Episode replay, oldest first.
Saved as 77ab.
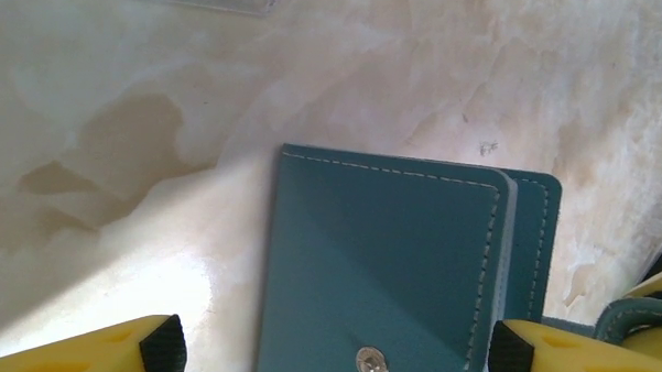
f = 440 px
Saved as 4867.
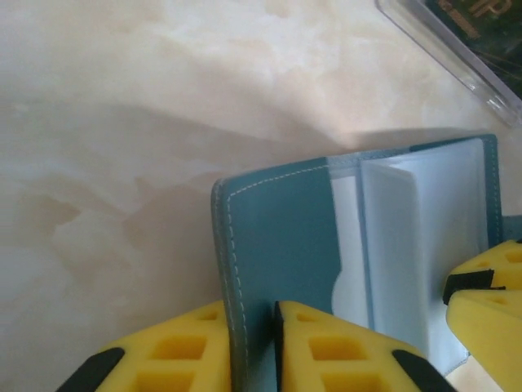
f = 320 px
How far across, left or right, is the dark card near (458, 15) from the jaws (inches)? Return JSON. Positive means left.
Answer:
{"left_in": -3}
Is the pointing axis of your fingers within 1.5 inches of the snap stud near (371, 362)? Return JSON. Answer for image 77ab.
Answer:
{"value": true}
